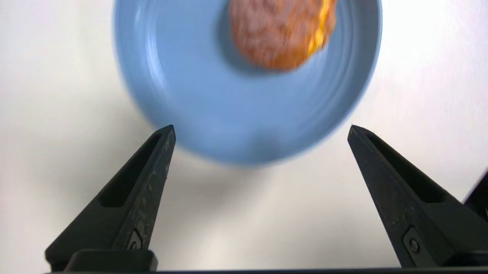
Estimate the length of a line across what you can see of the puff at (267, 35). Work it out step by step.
Real size ≈ 7.0 cm
Opposite edges: (231, 35), (329, 35)
Size in the image = 329 - 231 = 98 px
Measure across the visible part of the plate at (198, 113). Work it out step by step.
Real size ≈ 19.5 cm
Opposite edges: (125, 82), (369, 82)
Size in the image = 369 - 125 = 244 px
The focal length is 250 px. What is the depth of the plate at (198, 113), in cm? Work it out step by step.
Depth = focal length * real size / size in the image = 250 * 19.5 / 244 = 20.0 cm
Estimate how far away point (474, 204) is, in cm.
22.9
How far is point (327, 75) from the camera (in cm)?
20.7
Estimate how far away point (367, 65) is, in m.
0.19
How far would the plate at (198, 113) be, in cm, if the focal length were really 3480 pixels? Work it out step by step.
Depth = focal length * real size / size in the image = 3480 * 19.5 / 244 = 278.1 cm
